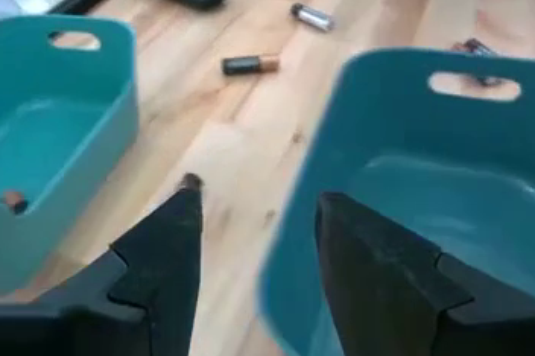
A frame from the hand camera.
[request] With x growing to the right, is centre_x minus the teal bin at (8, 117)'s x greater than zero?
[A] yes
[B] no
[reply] [A] yes
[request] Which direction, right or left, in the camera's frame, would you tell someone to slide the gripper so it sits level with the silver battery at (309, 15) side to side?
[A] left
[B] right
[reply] [B] right
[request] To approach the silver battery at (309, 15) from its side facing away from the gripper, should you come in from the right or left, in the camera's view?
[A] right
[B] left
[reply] [A] right
